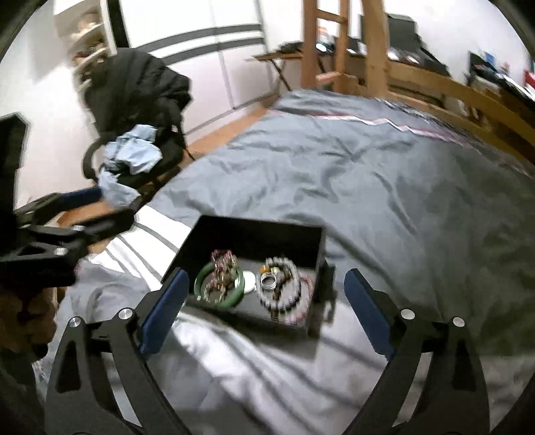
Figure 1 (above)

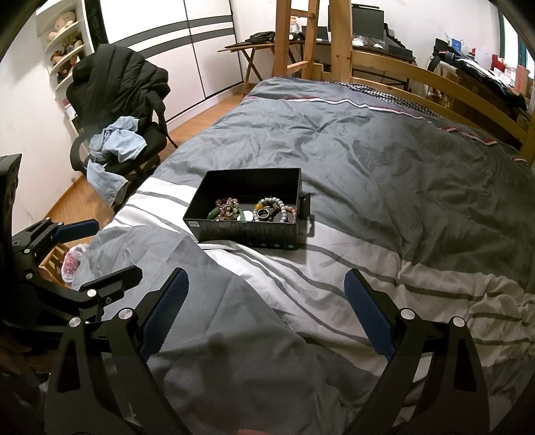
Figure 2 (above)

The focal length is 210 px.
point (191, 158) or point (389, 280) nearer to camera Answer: point (389, 280)
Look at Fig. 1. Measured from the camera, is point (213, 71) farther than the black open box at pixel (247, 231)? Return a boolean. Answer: true
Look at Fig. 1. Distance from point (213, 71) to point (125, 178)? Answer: My estimate is 1609 mm.
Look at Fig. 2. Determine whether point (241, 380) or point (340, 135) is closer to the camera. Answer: Point (241, 380) is closer to the camera.
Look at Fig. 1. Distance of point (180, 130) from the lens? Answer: 921 mm, roughly.
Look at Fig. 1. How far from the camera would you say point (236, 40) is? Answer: Roughly 1685 mm from the viewpoint.
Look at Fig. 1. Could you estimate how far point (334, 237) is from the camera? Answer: Close to 277 mm.
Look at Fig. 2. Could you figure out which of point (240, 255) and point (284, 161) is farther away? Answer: Looks like point (284, 161).
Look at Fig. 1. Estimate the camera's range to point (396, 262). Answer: I'd estimate 228 mm.
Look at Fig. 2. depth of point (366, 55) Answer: Somewhere near 637 mm.
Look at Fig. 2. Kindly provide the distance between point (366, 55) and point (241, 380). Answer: Just about 1100 mm.
